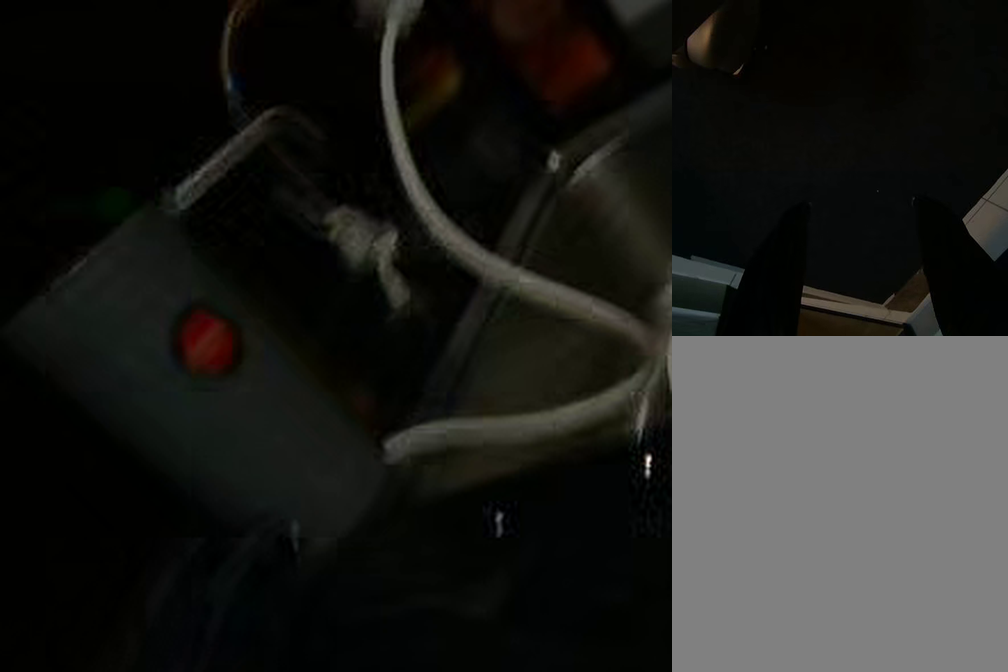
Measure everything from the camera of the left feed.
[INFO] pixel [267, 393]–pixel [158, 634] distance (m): 0.531
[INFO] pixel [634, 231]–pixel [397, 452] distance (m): 0.416
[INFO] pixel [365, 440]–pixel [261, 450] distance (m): 0.089
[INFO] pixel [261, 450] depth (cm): 60.7
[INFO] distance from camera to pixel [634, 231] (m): 0.943
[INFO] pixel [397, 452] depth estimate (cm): 69.3
